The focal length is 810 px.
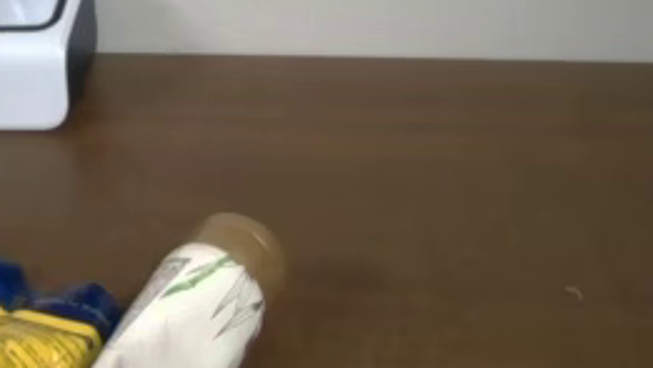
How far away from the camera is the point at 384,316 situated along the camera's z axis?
15.01 inches

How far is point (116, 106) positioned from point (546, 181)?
280 mm

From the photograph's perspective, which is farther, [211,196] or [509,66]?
[509,66]

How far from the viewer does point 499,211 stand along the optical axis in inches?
18.01

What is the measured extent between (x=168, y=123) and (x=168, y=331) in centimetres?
26.7

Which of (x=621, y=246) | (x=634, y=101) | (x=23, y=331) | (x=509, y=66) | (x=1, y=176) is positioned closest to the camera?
(x=23, y=331)

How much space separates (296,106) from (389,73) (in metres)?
0.083

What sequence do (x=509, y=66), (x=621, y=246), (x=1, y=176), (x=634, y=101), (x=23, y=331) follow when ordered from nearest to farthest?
(x=23, y=331)
(x=621, y=246)
(x=1, y=176)
(x=634, y=101)
(x=509, y=66)

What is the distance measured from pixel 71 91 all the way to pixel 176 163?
0.100 metres

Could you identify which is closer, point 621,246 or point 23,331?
point 23,331

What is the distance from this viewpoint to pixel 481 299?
0.395 meters

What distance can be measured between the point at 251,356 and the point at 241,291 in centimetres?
4.4

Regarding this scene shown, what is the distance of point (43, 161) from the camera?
1.607 feet

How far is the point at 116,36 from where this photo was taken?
2.073ft

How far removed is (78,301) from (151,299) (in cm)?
7.4

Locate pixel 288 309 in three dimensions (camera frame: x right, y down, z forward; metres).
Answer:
(-0.019, 0.057, 0.381)

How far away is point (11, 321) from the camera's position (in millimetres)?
339

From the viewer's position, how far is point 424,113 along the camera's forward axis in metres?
0.554

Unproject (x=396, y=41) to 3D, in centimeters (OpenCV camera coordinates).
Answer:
(4.9, -10.7, 62.5)

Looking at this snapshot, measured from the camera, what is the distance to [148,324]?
0.941ft

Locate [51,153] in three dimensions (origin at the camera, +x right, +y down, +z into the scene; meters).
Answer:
(-0.176, -0.019, 0.499)

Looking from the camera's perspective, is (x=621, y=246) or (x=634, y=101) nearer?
(x=621, y=246)

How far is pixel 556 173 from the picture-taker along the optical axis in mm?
492
